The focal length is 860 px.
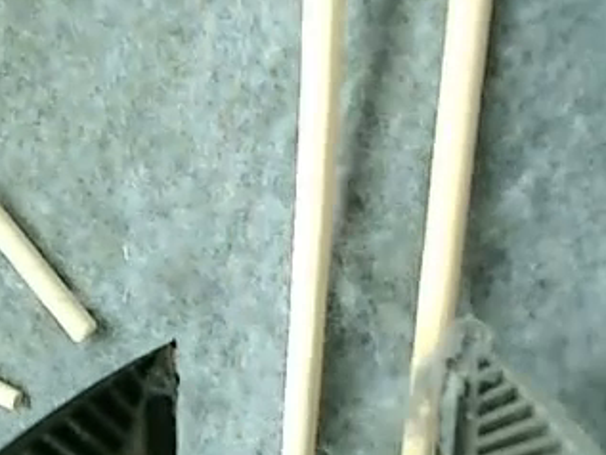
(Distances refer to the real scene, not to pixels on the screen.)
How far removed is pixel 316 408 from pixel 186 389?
0.029 meters

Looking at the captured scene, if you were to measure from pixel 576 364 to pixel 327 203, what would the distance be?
48mm

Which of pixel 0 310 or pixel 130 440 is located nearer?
pixel 130 440

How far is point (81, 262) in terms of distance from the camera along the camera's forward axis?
0.178 m

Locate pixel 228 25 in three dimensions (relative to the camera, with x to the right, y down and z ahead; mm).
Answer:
(-13, -36, 152)

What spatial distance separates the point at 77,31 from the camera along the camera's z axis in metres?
0.165

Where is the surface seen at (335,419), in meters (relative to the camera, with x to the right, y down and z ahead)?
(0.006, 0.036, 0.163)

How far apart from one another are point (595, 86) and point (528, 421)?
54 millimetres

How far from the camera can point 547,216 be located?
0.459 ft

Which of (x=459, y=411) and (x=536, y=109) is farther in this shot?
(x=536, y=109)

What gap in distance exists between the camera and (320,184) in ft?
0.478

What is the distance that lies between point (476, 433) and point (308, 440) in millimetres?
64

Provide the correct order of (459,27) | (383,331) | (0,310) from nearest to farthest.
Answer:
(459,27) → (383,331) → (0,310)

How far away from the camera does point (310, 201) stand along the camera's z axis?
0.147 meters

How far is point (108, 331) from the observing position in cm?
17.9

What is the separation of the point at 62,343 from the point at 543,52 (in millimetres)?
114

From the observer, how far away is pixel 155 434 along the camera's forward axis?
0.119 meters

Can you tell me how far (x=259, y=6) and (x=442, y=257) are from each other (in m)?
0.053

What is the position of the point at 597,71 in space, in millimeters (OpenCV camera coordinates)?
(43, -23, 132)

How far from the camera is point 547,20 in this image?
133 millimetres

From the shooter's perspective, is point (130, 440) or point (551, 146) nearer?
point (130, 440)

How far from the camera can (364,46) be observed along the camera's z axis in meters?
0.144

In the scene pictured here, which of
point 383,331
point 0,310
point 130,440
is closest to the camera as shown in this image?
point 130,440
